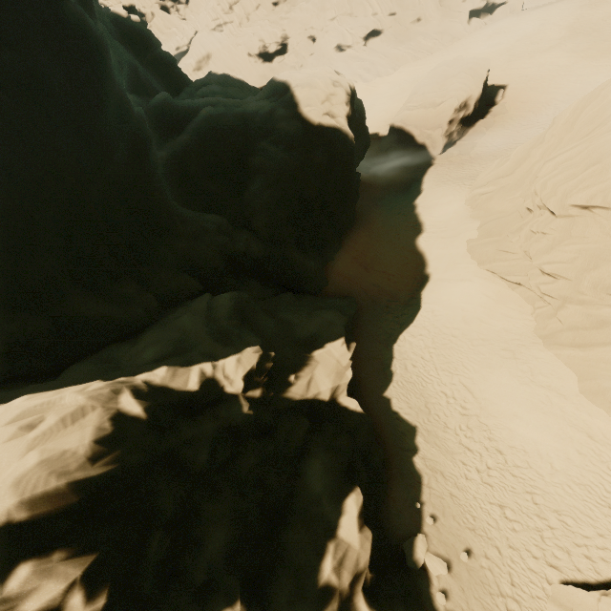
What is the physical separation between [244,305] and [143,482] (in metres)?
10.6

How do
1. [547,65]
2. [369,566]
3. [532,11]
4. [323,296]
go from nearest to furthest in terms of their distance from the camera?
[369,566], [323,296], [547,65], [532,11]

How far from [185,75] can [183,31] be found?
3318 cm

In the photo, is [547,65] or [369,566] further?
[547,65]

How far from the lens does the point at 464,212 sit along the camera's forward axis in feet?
72.3

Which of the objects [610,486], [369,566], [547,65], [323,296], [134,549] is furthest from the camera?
[547,65]

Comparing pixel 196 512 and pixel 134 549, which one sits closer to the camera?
pixel 134 549

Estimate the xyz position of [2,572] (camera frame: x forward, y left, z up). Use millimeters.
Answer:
(5742, 5697, -5015)

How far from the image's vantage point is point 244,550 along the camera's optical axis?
27.6 ft

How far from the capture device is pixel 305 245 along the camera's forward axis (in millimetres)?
23688

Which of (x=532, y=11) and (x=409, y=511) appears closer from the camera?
(x=409, y=511)

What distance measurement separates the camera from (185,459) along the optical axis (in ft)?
30.2

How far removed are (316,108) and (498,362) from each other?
67.0ft

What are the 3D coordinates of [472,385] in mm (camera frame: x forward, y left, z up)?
(15703, -8563, -4098)

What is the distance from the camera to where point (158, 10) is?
57.4 metres

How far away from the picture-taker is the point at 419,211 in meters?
25.3

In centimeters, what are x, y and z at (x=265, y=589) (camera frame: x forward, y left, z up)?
(848, 110, -788)

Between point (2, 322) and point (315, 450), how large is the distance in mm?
13880

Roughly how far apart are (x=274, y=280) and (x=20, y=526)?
1875cm

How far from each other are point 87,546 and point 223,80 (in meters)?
41.6

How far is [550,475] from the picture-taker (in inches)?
478

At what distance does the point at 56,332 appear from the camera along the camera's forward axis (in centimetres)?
1386

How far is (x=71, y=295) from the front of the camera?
14.4m
